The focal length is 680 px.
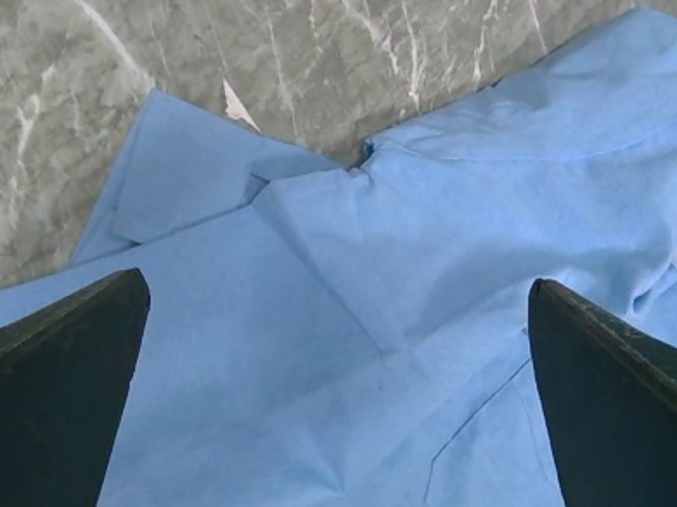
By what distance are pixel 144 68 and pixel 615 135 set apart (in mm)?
238

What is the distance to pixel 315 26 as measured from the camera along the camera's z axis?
35.2 cm

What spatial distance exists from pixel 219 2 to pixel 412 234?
5.86 inches

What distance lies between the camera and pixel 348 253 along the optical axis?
30.4 cm

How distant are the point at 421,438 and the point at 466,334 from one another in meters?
0.10

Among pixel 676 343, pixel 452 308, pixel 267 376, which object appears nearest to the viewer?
pixel 452 308

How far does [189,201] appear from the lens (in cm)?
31.5

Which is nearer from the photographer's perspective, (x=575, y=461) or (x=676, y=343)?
(x=575, y=461)

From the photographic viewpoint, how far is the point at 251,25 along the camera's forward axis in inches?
13.23

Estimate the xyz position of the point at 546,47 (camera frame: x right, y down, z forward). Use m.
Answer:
(0.134, -0.132, 0.423)

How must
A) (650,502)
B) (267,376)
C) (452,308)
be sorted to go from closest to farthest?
(650,502)
(452,308)
(267,376)

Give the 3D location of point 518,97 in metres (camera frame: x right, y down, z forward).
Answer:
(0.099, -0.086, 0.366)

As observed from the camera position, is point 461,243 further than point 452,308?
Yes

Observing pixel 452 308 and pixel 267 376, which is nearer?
pixel 452 308

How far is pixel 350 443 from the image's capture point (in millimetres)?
301

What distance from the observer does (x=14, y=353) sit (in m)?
0.10

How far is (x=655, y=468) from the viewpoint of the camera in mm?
85

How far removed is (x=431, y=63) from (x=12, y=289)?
0.25m

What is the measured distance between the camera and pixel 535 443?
388 mm

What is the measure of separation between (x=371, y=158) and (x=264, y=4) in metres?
0.10

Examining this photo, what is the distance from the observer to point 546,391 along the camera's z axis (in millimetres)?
135

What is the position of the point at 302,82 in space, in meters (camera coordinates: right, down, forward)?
(-0.019, -0.089, 0.347)

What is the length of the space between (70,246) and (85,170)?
0.03 metres
